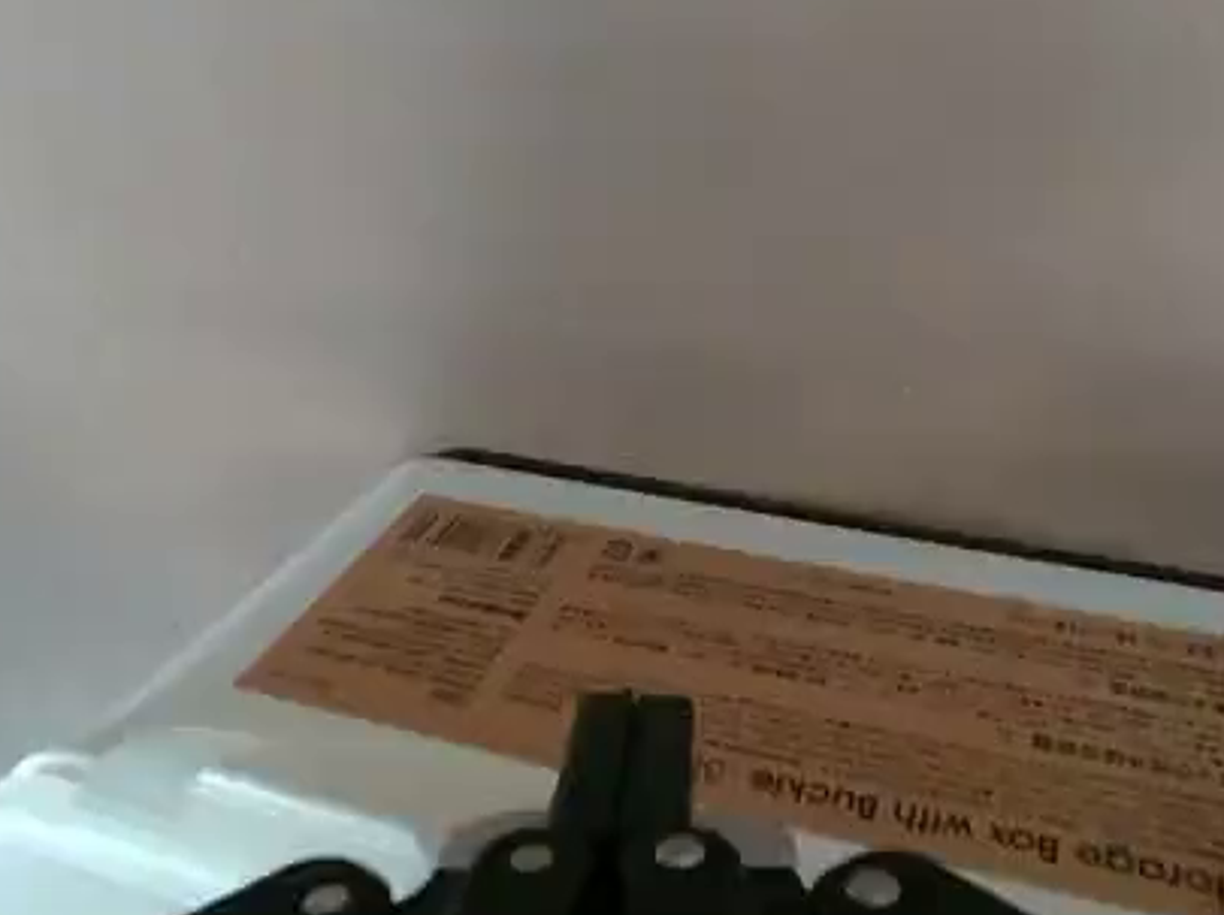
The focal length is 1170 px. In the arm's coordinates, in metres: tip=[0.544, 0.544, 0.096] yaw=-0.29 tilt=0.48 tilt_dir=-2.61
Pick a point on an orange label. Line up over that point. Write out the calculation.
Orange label: at (793, 659)
Where the gripper would land: (813, 427)
Offset right in the image: about 0.010 m
Offset up in the image: about -0.014 m
Image right, in the arm's axes = (cos(yaw), sin(yaw)) = (cos(-0.29), sin(-0.29)) = (0.958, -0.286)
Image up, in the arm's axes = (-sin(yaw), cos(yaw)) = (0.286, 0.958)
Move = offset right * image right + offset up * image up = 0.010 * (0.958, -0.286) + (-0.014) * (0.286, 0.958) = (0.006, -0.016) m
Goal = tip + move = (0.544, 0.544) + (0.006, -0.016) = (0.550, 0.528) m
Distance to move = sqrt(0.006^2 + (-0.016)^2) = 0.017 m
Lined up to begin with (within 0.02 m)? 0.017 < 0.02, so yes
